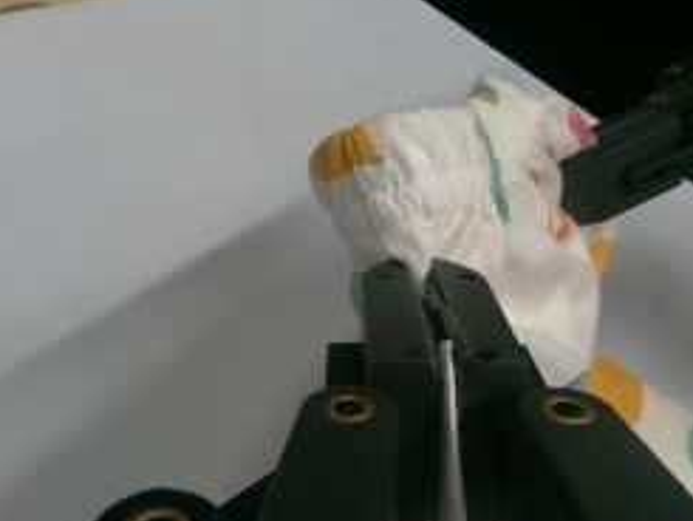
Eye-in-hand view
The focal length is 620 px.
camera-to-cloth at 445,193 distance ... 13 cm.
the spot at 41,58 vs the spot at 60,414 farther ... The spot at 41,58.
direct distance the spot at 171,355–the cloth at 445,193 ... 10 cm.
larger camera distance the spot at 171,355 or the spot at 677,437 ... The spot at 677,437.
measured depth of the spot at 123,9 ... 31 cm.
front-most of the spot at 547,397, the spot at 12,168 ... The spot at 547,397.
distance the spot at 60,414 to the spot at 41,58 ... 17 cm.
